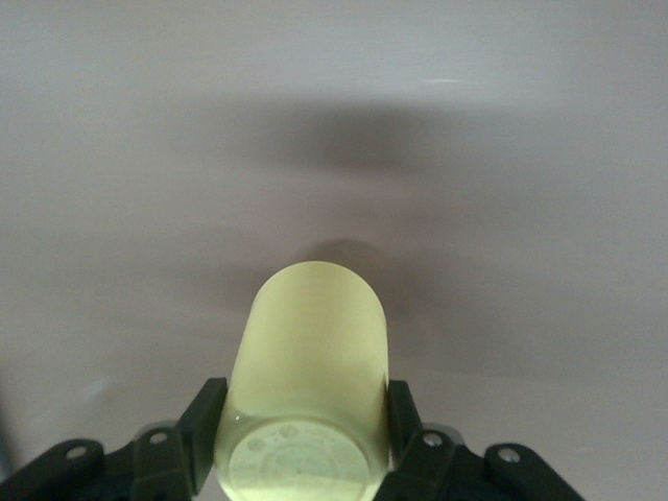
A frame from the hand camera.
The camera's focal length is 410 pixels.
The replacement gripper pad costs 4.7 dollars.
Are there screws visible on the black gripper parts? Yes, there are.
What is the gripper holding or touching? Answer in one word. Cup
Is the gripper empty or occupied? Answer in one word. Occupied
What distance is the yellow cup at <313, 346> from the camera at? The yellow cup at <313, 346> appears at a camera distance of 14.0 centimetres.
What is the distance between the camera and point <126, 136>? The camera sees point <126, 136> at a depth of 23.9 centimetres.
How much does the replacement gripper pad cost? 4.7 dollars
